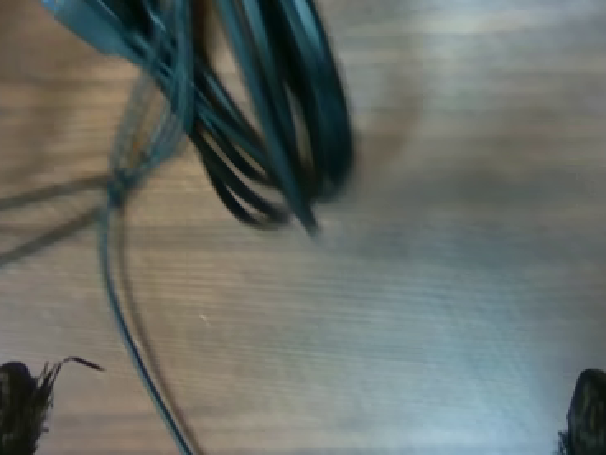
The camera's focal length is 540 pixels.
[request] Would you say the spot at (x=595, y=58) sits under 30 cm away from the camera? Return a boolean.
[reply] true
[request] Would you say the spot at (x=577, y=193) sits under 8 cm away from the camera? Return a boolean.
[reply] false
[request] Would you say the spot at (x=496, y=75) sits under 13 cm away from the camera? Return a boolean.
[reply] false
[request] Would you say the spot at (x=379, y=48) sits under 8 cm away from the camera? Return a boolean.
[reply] false
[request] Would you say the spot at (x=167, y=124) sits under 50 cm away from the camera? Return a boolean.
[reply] true
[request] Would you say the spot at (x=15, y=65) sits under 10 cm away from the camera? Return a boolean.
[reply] false
